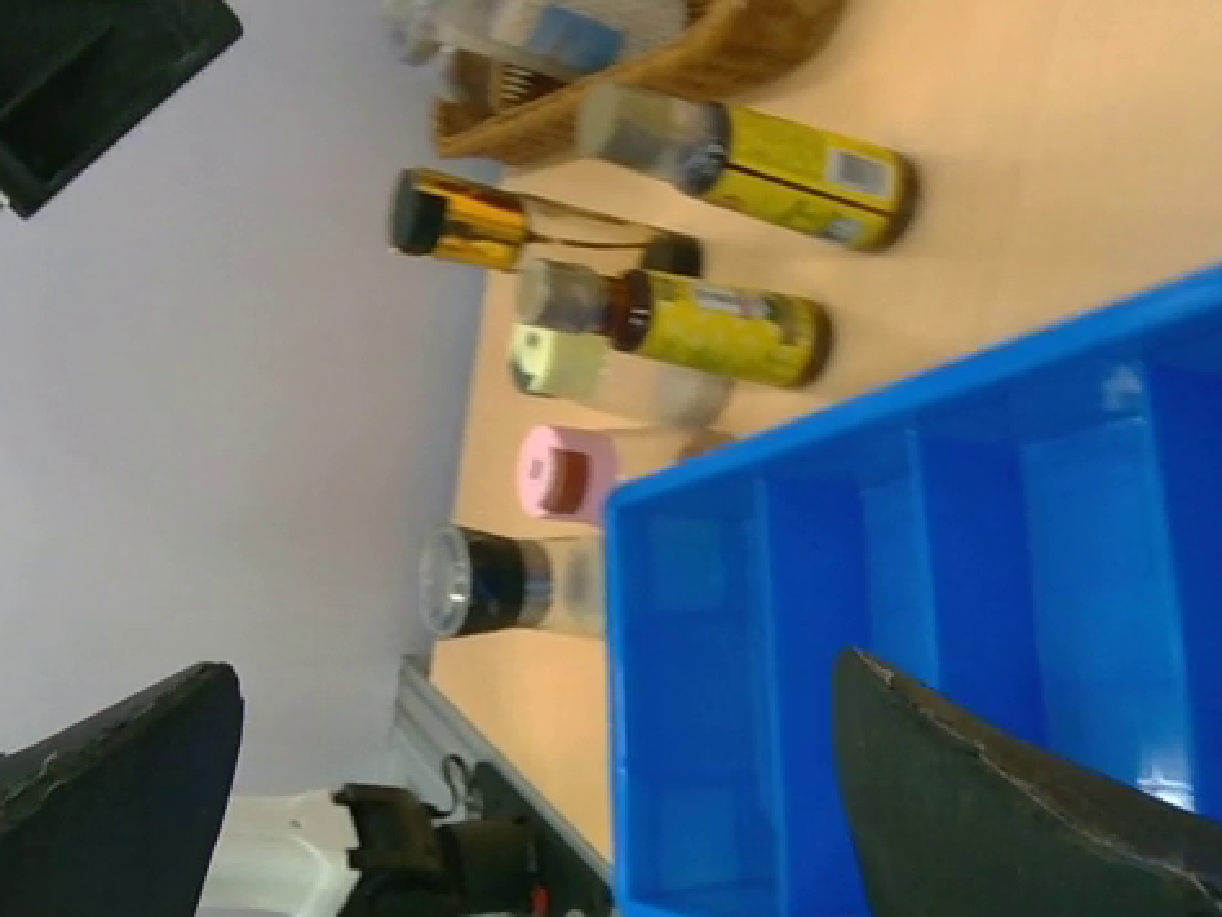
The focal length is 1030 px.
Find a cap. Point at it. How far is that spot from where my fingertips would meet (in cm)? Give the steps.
Where the fingertips would meet: at (531, 676), depth ≈ 14.9 cm
Cap: at (567, 466), depth ≈ 48.2 cm
Forward = object depth − fingertip depth = 48.2 − 14.9 = 33.3 cm
Right of the fingertips ≈ 0.5 cm
Down from the fingertips ≈ -5.6 cm
Straight-line distance = √(forward² + right² + down²) = √(33.3² + 0.5² + (-5.6)²) = 33.8 cm
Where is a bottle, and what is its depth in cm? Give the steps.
Position in the image: (830, 187)
Edges: (733, 206), (760, 115)
Size in the image = √((760 − 733)² + (206 − 115)²) = 95 px
Real size ≈ 3.5 cm
Depth = focal length × real size / size in the image = 1030 × 3.5 / 95 = 37.9 cm
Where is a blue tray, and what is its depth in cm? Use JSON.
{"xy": [1112, 525], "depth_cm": 34.3}
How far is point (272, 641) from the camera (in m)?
0.884
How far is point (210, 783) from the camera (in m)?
0.136
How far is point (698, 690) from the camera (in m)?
0.491
